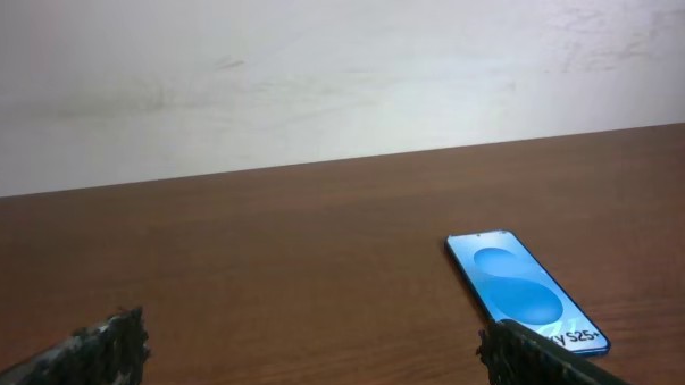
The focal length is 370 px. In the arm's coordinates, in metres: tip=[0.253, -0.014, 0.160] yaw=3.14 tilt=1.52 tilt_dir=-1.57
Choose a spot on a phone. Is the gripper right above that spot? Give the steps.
Phone: at (519, 293)
Spot straight below the gripper: below the picture
Error right in the picture ≈ 0.164 m
Error up in the picture ≈ 0.180 m
Picture right, in the arm's axes = (cos(yaw), sin(yaw)) = (cos(3.14), sin(3.14)) = (-1.000, 0.002)
Picture up, in the arm's axes = (-sin(yaw), cos(yaw)) = (-0.002, -1.000)
Move = error right × picture right + error up × picture up = 0.164 × (-1.000, 0.002) + 0.180 × (-0.002, -1.000) = (-0.164, -0.180) m
New position = tip + move = (0.253, -0.014) + (-0.164, -0.180) = (0.089, -0.194) m
Length of the move = √((-0.164)² + (-0.180)²) = 0.244 m
Lined up (within 0.02 m)? 0.244 ≥ 0.02, so no
